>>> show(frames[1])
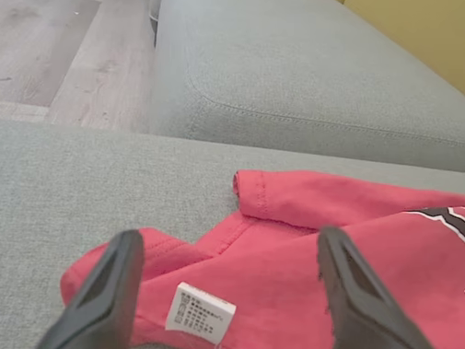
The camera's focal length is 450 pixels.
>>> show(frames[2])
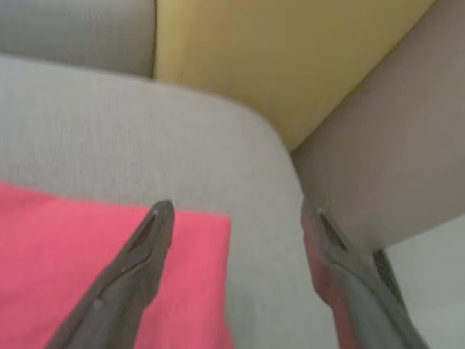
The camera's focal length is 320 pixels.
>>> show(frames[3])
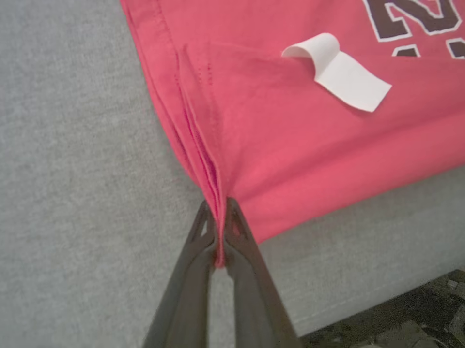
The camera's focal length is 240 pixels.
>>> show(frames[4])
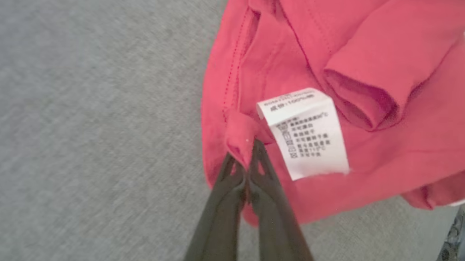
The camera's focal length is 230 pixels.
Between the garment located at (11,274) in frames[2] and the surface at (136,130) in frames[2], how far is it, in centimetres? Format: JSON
{"result_cm": 18.9}

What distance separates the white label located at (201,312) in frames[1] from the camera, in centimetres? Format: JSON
{"result_cm": 18.2}

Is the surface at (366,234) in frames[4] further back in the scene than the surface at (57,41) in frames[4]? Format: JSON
{"result": true}

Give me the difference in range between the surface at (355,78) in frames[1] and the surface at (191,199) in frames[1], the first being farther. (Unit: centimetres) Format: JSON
{"result_cm": 41.1}

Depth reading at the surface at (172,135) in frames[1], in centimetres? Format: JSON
{"result_cm": 64.6}

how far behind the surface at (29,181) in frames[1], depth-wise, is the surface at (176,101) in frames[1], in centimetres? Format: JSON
{"result_cm": 35.3}

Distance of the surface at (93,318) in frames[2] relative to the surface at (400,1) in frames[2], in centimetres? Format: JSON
{"result_cm": 45.5}

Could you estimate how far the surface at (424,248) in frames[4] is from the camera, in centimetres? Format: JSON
{"result_cm": 17.7}

